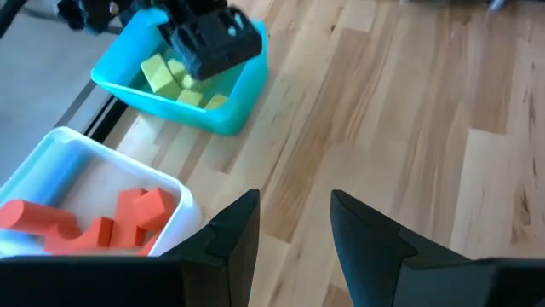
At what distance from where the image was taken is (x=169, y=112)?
0.317m

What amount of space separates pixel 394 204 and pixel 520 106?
0.170 meters

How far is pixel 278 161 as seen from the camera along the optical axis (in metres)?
0.300

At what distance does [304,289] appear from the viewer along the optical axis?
0.241 metres

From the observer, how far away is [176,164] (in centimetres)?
32.1

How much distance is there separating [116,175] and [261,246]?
0.644ft

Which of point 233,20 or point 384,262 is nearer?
point 384,262

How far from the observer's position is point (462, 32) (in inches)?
13.02

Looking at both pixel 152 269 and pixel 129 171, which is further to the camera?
pixel 129 171

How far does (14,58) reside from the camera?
1918 mm

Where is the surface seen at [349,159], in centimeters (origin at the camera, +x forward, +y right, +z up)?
(28.7, 7.8, -0.4)

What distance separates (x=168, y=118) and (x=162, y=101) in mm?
69

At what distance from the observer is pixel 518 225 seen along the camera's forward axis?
0.234 meters

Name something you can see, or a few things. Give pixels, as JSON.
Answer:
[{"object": "clear bin", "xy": [51, 162]}]

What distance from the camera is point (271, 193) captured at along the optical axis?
286mm

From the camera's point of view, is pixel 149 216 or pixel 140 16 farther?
pixel 140 16

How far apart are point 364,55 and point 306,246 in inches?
9.45

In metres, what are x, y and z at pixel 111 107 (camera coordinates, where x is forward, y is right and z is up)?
(0.362, -0.215, 0.064)
